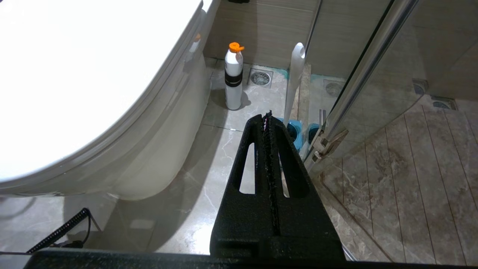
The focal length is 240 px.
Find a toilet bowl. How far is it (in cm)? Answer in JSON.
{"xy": [105, 89], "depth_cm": 37.0}
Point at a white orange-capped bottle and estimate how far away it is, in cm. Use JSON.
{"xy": [233, 60], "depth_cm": 71.2}
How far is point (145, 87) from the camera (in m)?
0.377
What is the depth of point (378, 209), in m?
0.679
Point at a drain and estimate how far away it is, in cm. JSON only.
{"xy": [259, 77], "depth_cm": 98.6}
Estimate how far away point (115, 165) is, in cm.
41.3
